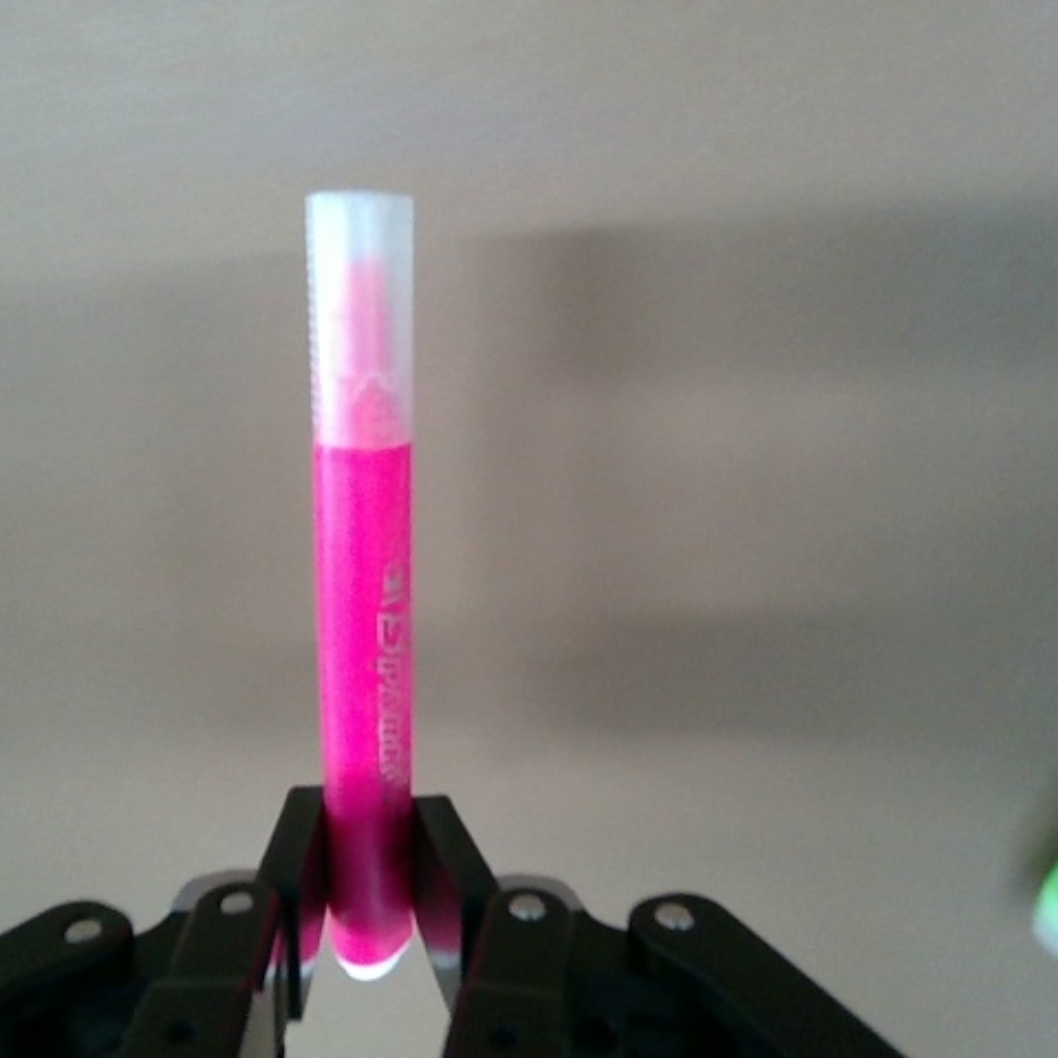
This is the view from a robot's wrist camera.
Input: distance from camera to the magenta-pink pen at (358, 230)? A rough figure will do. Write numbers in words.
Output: Eleven centimetres.
